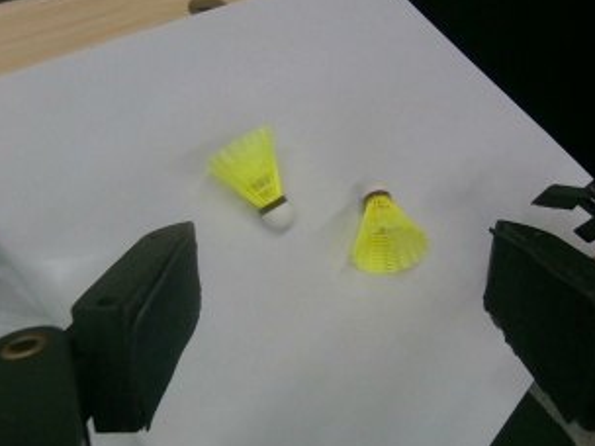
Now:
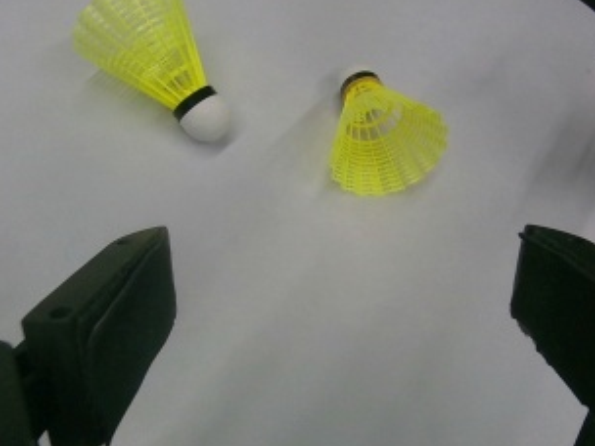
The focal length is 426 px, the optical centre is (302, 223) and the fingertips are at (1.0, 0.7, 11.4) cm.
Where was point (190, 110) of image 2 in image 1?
[271, 211]
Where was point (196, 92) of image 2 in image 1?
[275, 200]
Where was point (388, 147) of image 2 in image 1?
[391, 241]
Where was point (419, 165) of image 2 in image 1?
[410, 256]
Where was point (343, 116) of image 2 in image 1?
[364, 222]
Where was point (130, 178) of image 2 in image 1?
[228, 250]
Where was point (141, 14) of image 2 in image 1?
[251, 154]
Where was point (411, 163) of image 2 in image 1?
[405, 254]
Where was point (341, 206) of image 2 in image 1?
[356, 278]
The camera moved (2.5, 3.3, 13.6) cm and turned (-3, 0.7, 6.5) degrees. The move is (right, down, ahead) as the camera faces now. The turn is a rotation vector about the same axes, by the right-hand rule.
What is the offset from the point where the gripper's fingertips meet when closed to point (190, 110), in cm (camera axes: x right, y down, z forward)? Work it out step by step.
Same point in image 1: (271, 211)
Lens distortion: small
Corrected for the turn = (271, 211) rotated by (3, -0.7, -6.5) degrees = (263, 193)
Shift in y = 193 − 110 = 83 px
Pixels from centre = 193 − 223 = -30 px
Depth = (focal length × move down − pixels from centre × move ahead) / shift = (426 × 3.3 − (-30) × 13.6) / 83 = (1405.8 − (-408)) / 83 = 1813.8 / 83 = 21.9 cm
Right of the camera = (x − centre x) × depth / focal length = (190 − 302) × 21.9 / 426 = -5.8 cm
Down from the camera = (y − centre y) × depth / focal length = (110 − 223) × 21.9 / 426 = -5.8 cm
From the fingertips = (right, down, depth) − fingertips = (-5.8, -5.8, 21.9) − (1.0, 0.7, 11.4) = (-6.8, -6.5, 10.5) cm
Between the fingers? no
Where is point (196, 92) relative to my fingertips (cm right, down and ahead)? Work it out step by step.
Same point in image 1: (275, 200)
Lens distortion: small
Corrected for the turn = (275, 200) rotated by (3, -0.7, -6.5) degrees = (266, 181)
Shift in y = 181 − 92 = 89 px
Pixels from centre = 181 − 223 = -42 px
Depth = (focal length × move down − pixels from centre × move ahead) / shift = (426 × 3.3 − (-42) × 13.6) / 89 = (1405.8 − (-571.2)) / 89 = 1977 / 89 = 22.2 cm
Right of the camera = (x − centre x) × depth / focal length = (196 − 302) × 22.2 / 426 = -5.5 cm
Down from the camera = (y − centre y) × depth / focal length = (92 − 223) × 22.2 / 426 = -6.8 cm
From the fingertips = (right, down, depth) − fingertips = (-5.5, -6.8, 22.2) − (1.0, 0.7, 11.4) = (-6.5, -7.5, 10.8) cm
Between the fingers? no
